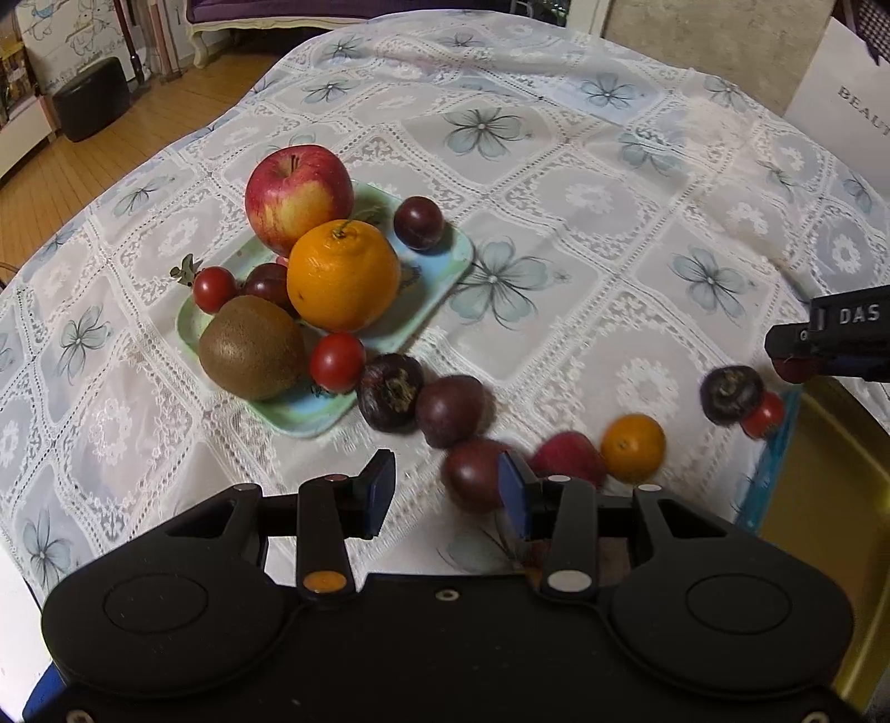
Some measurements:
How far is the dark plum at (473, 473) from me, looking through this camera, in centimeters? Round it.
Estimated at 19 centimeters.
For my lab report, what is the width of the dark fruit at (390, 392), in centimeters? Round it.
3 centimeters or so.
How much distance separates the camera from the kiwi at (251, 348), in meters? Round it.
0.20 meters, roughly.
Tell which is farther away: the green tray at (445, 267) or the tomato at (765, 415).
The green tray is further.
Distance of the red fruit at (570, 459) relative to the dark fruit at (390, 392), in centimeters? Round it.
Looks like 10 centimeters.
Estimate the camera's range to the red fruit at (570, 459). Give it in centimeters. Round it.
The depth is 19 centimeters.
